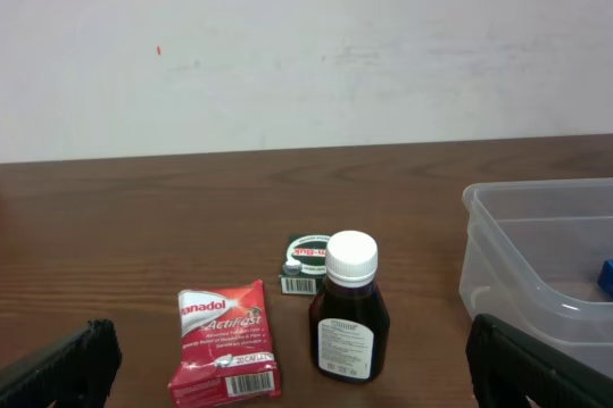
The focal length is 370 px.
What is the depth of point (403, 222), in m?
0.421
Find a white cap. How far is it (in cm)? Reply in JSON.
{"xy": [350, 246], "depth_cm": 21.4}
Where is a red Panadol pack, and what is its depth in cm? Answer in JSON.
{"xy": [226, 373], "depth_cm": 23.7}
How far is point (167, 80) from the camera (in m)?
0.565
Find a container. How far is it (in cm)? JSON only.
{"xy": [549, 227], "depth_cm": 30.0}
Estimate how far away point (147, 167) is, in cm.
59.4
